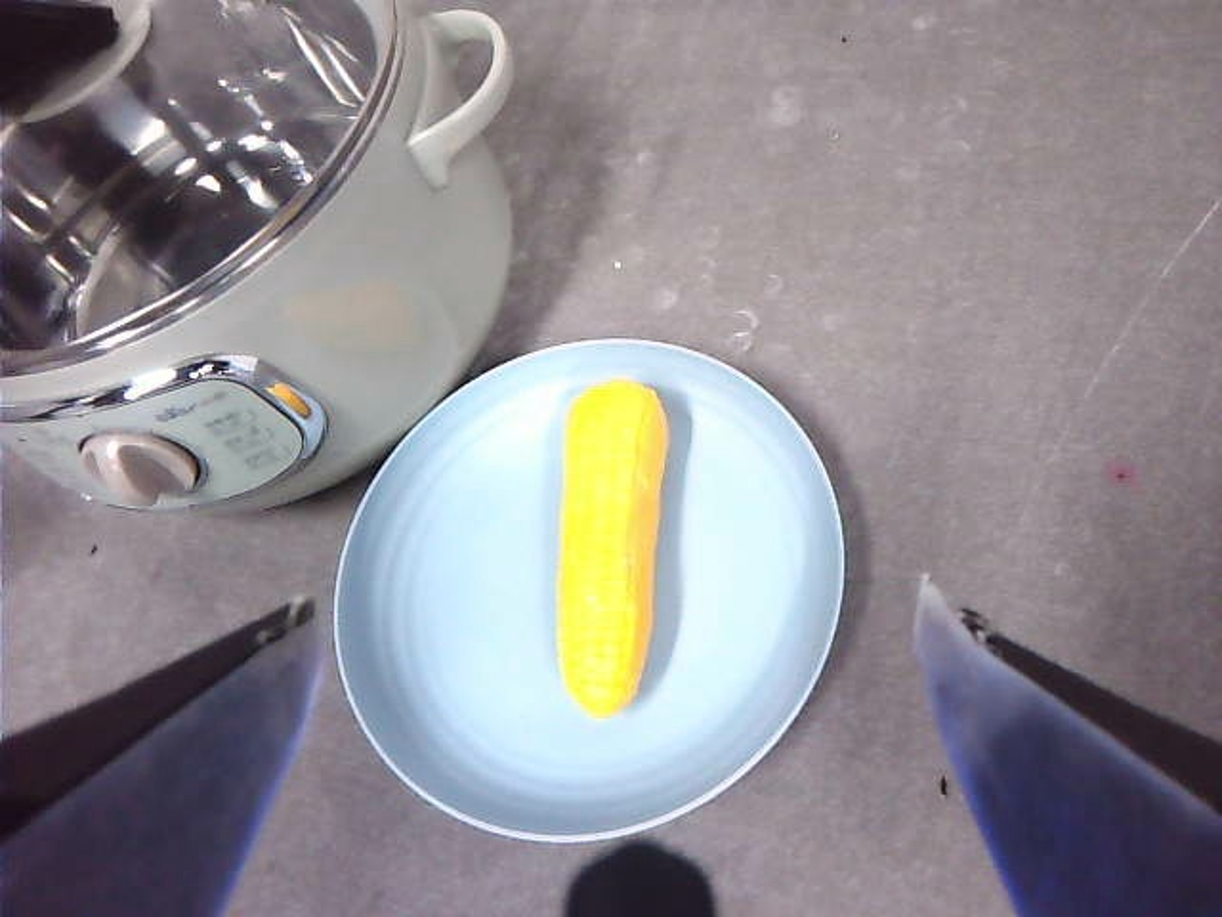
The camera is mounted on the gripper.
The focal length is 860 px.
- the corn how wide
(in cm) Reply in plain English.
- It measures about 3.6 cm.
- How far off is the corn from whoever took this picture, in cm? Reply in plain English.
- About 31.1 cm from the camera.
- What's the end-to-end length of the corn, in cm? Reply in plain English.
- I'd put the corn at 12.9 cm.
